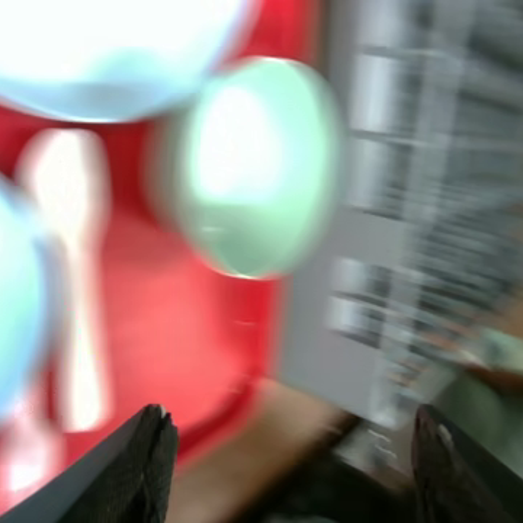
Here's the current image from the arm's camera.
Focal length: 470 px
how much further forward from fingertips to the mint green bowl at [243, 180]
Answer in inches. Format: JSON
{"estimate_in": 9.0}

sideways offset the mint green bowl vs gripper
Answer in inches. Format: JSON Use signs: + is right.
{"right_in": -1.3}

